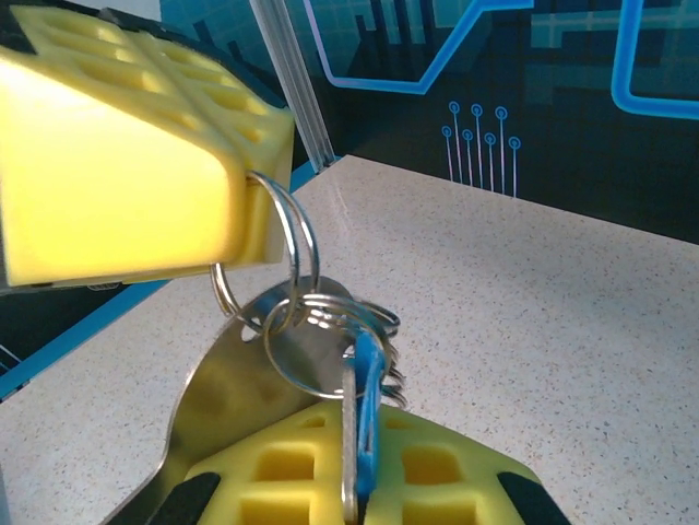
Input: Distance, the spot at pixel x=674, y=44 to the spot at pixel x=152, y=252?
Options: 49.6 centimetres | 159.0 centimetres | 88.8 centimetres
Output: 49.6 centimetres
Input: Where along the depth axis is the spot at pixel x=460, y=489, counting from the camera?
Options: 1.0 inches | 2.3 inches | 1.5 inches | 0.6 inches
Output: 2.3 inches
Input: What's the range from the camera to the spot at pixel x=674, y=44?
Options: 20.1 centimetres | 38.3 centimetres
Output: 38.3 centimetres
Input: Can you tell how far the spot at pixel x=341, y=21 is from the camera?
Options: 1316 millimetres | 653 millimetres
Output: 653 millimetres
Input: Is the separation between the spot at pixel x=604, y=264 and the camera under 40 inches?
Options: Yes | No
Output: Yes
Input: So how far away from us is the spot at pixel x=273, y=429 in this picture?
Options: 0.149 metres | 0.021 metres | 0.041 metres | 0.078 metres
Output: 0.078 metres
